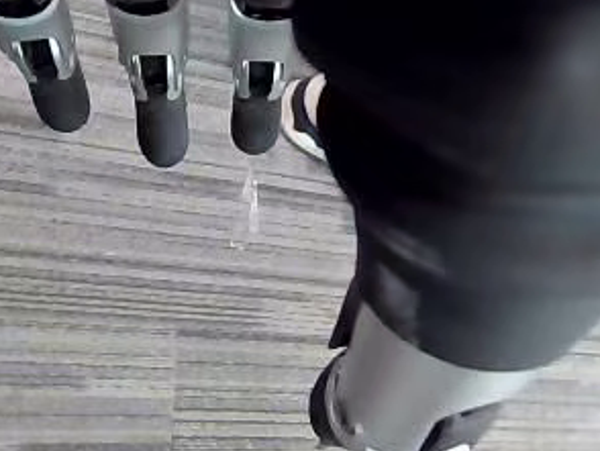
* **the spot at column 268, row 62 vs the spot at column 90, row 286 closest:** spot at column 268, row 62
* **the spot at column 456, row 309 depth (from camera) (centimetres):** 8
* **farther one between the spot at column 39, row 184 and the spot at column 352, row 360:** spot at column 39, row 184
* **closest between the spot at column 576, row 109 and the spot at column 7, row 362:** spot at column 576, row 109
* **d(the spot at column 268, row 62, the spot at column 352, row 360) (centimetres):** 8
